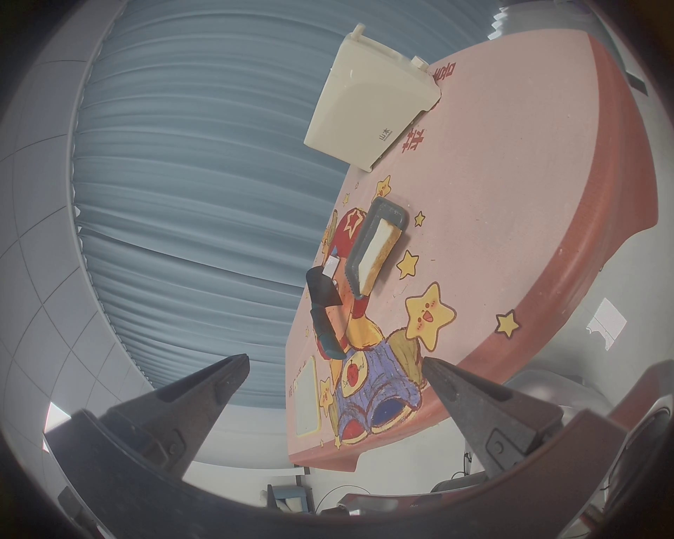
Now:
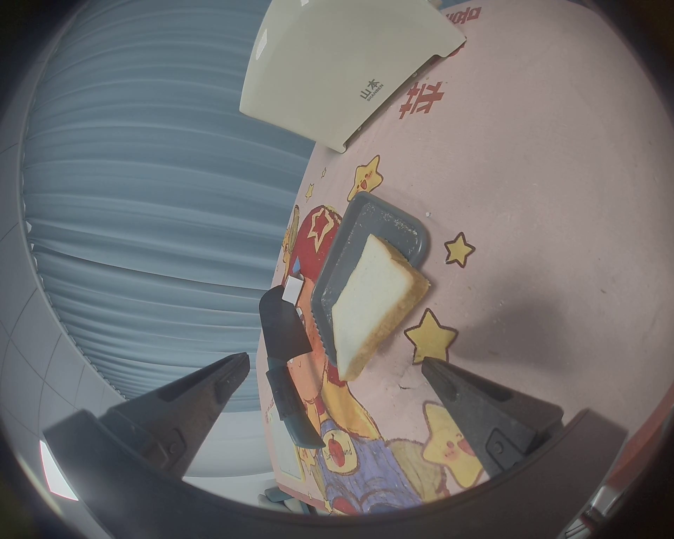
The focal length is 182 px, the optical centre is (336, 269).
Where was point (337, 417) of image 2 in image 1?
[356, 341]
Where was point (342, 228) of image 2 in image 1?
[366, 219]
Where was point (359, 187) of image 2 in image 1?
[378, 194]
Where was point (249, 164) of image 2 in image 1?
[292, 175]
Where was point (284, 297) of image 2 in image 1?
[324, 272]
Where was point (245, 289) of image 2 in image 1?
[280, 284]
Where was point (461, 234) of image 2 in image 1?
[420, 211]
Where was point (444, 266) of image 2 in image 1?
[413, 228]
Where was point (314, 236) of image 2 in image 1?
[349, 228]
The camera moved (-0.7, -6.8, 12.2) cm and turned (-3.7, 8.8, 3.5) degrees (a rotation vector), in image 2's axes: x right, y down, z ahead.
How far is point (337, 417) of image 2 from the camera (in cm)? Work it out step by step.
In image 1: (356, 341)
Lens distortion: too large to triangulate
Depth by eye ≈ 17.2 cm
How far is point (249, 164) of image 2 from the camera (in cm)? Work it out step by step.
In image 1: (292, 175)
Lens distortion: too large to triangulate
Depth by eye ≈ 72.5 cm
